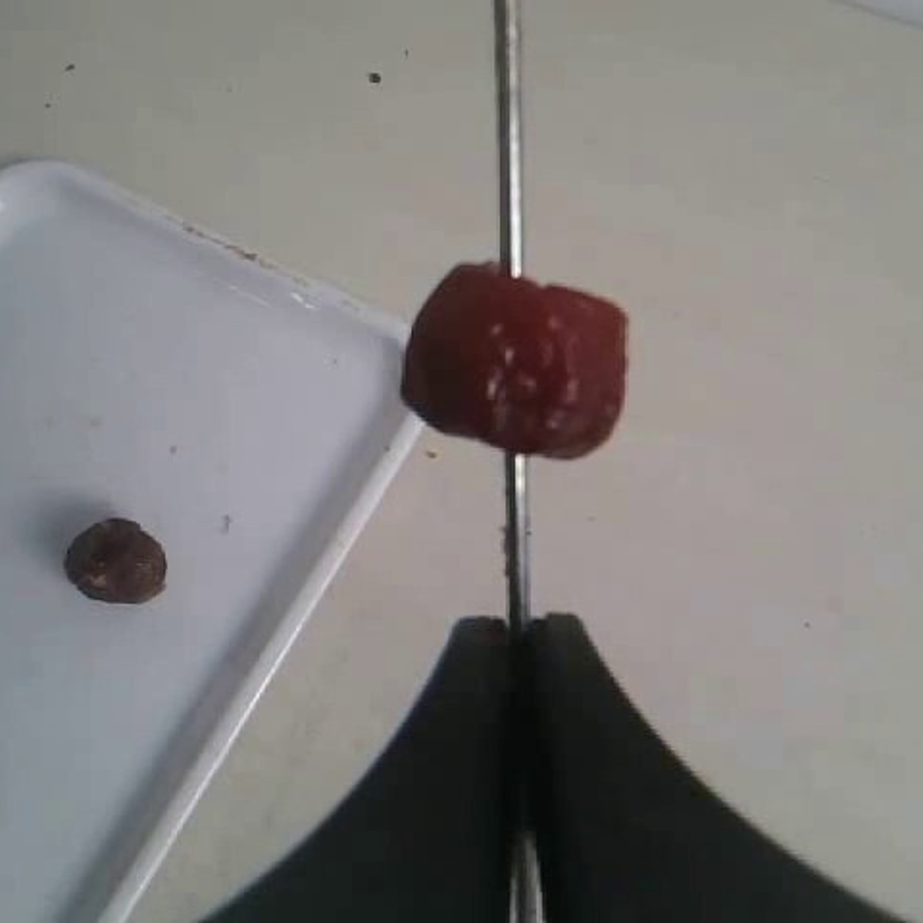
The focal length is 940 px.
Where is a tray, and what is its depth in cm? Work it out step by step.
Location: (97, 360)
Opposite edges: (154, 208), (154, 868)
Apparent span = 868 - 208 = 660 px
Physical span ≈ 21.9 cm
Distance from the camera = focal length * physical span / apparent span = 940 * 21.9 / 660 = 31.2 cm
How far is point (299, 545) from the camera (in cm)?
30.3
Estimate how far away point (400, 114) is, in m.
0.368
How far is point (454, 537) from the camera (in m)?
0.304
